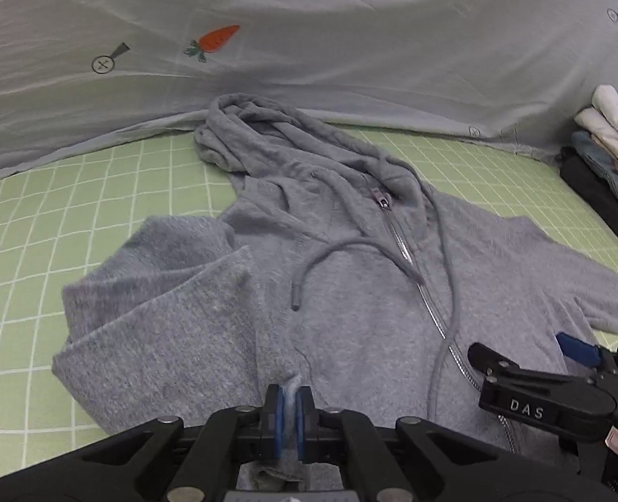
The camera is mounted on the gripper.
(1) I wonder if the spot at column 197, row 96 is further away from the camera than the spot at column 576, row 311. Reply YES or NO.
Solution: YES.
(2) Which one's further back, the spot at column 313, row 440 or the spot at column 202, row 182?
Solution: Farther: the spot at column 202, row 182
(3) Looking at this photo, is the spot at column 235, row 343 or the spot at column 432, row 182 farther from where the picture was taken?
Solution: The spot at column 432, row 182, it's more distant.
(4) I need the actual distance from the spot at column 202, row 182 to the spot at column 313, row 440, not the on-screen one. Measure in m. A rough figure will do.
Solution: The distance is about 0.31m.
(5) How far away does the spot at column 81, row 43 sit from the point where this was shot, in m? A rough figure will do.
Solution: I'd say 0.30m.
(6) If you measured straight from the spot at column 576, row 311 to the spot at column 197, row 96 with a ruler, what would you get, in m? A rough figure will do.
Solution: It comes to 0.50m.
(7) Give an estimate of the distance between the spot at column 235, row 343 and the spot at column 81, row 43. Measure in m. A rough figure will do.
Solution: Approximately 0.39m.
